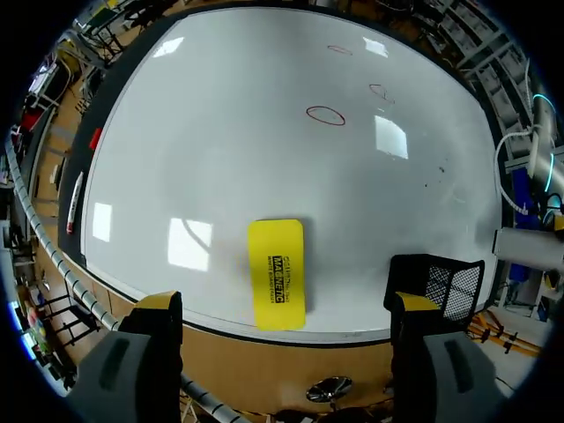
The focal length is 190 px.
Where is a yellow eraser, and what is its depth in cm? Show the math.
Pixel: (275, 240)
Edges: (251, 276), (303, 274)
Span in the image = √((303 − 251)² + (276 − 274)²) = 52 px
Real span ≈ 4.7 cm
Distance from the camera = focal length × real span ÷ span in the image = 190 × 4.7 ÷ 52 = 17.2 cm
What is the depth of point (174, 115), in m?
0.18
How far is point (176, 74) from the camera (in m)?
0.19
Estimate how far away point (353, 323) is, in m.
0.19
